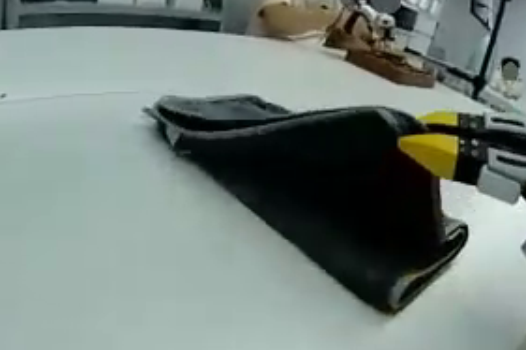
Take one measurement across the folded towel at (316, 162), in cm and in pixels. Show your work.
True size ≈ 12.4 cm
Endpoints: (267, 224), (360, 107)
Size in the image = √((360 − 267)² + (224 − 107)²) = 149 px
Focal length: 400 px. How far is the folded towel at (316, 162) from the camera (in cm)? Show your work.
Distance from the camera = focal length × true size / size in the image = 400 × 12.4 / 149 = 33.3 cm
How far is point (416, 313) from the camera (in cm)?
27.9
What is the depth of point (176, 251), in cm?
28.2
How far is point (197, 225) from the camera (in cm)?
31.5
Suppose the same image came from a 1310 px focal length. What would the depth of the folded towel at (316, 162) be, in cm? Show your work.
Distance from the camera = focal length × true size / size in the image = 1310 × 12.4 / 149 = 109.0 cm
